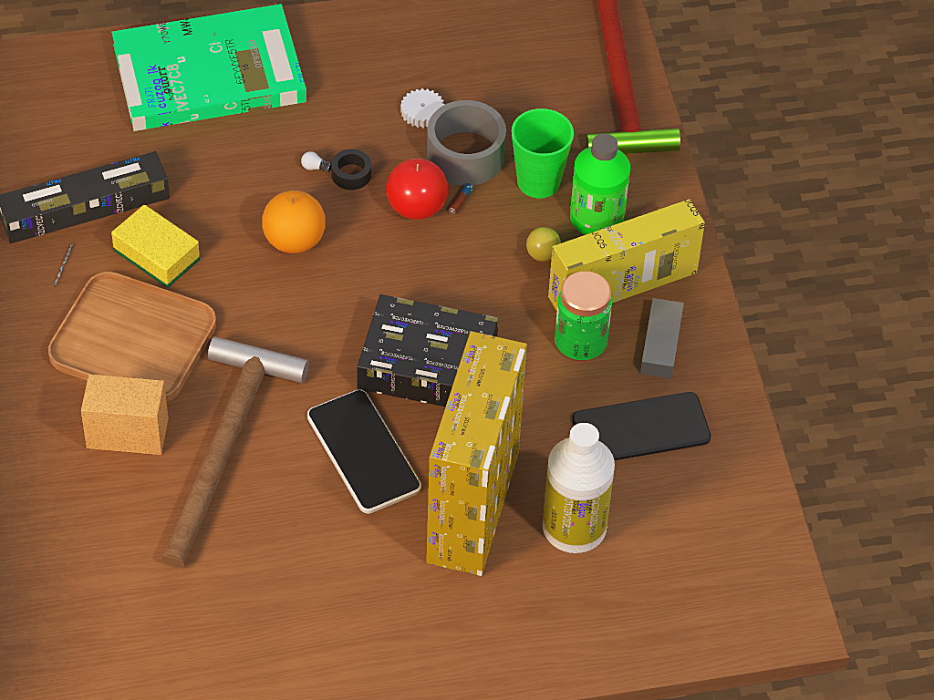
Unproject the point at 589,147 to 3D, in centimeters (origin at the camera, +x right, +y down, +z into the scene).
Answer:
(14.1, -23.4, 312.0)

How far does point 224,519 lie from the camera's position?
9.577 ft

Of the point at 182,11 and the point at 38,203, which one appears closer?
the point at 38,203

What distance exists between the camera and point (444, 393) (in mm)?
2994

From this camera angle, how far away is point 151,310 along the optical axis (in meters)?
3.081

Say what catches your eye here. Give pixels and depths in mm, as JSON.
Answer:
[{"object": "phone", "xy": [364, 451], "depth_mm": 2967}, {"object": "box", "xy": [634, 252], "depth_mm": 3046}]

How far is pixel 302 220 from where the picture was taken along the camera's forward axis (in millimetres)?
3090

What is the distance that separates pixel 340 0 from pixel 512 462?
74.4 centimetres

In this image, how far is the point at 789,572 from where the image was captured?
2.898 m

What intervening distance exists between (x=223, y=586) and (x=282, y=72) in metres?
0.714

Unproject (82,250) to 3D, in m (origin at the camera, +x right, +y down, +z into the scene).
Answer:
(-0.444, -0.115, 3.134)

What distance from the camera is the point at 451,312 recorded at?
3.040m

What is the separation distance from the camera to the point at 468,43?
3344 mm

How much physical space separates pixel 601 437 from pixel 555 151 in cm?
35.7

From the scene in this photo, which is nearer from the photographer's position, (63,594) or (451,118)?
(63,594)

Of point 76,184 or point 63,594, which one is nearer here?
point 63,594

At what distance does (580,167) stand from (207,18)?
539 millimetres

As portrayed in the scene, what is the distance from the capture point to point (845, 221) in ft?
13.685
